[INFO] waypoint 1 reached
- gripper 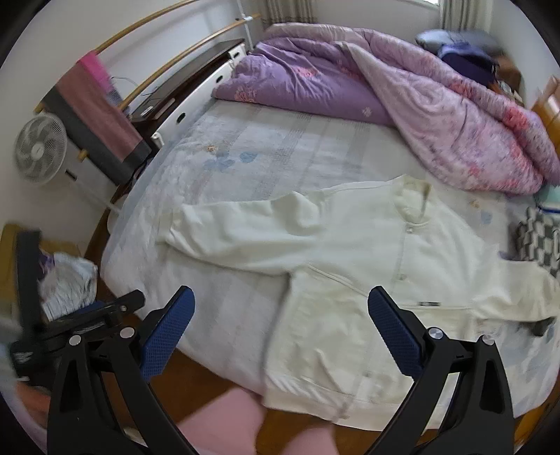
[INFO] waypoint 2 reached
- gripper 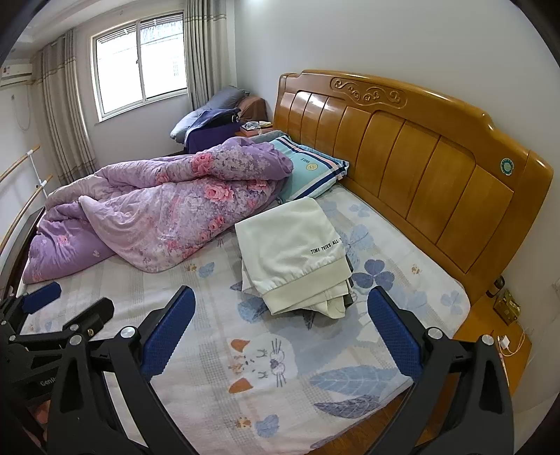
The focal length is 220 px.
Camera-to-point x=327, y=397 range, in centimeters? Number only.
38.8
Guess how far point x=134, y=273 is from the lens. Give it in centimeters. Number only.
64.5
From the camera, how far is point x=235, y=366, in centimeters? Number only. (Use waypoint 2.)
44.4
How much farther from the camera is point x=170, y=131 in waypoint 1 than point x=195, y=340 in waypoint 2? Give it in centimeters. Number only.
86.5
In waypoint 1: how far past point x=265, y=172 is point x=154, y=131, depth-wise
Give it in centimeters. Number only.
60.8
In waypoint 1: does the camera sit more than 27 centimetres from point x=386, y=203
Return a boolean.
true
